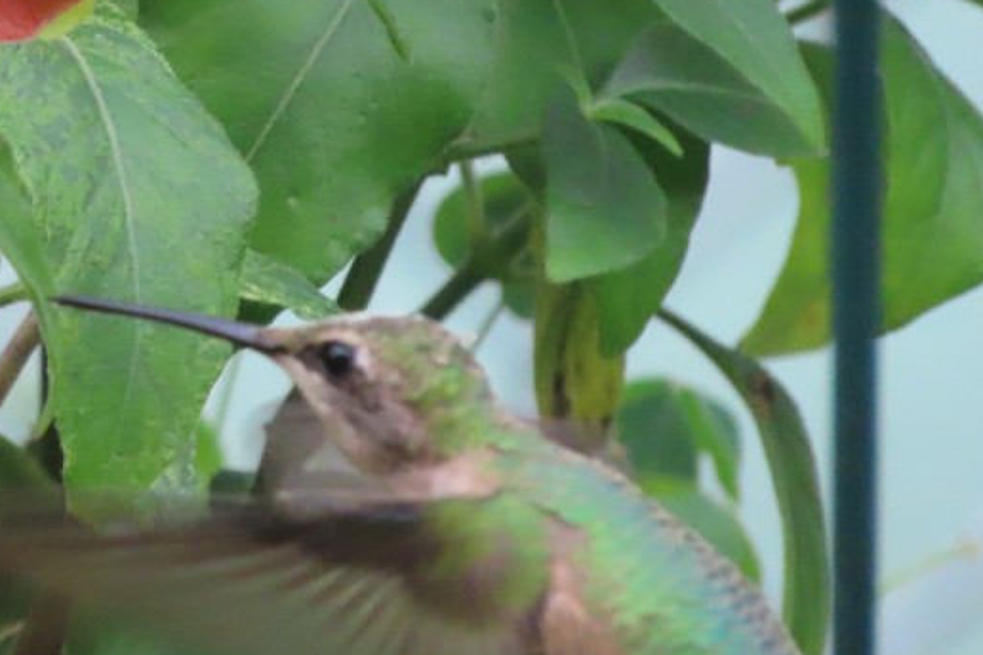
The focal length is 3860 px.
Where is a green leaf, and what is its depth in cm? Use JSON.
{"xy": [126, 240], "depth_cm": 31.6}
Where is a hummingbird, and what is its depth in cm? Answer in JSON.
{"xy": [481, 606], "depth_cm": 35.4}
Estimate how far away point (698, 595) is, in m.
0.364
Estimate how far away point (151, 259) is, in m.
0.316
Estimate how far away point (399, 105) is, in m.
0.363
